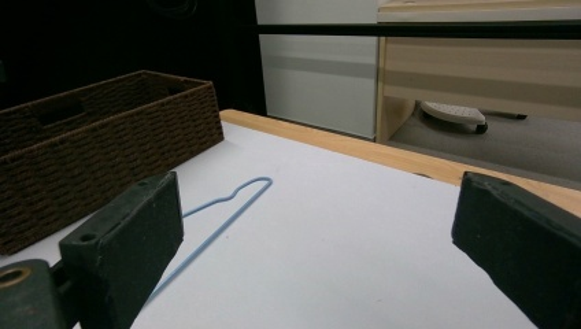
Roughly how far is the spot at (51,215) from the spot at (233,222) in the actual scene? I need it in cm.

24.7 centimeters

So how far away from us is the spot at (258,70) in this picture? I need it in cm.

156.8 centimeters

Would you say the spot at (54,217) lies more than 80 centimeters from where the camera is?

no

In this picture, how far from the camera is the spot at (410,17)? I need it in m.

1.247 meters

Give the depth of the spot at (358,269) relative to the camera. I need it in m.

0.312 meters

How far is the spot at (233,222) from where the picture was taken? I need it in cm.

39.4 centimeters

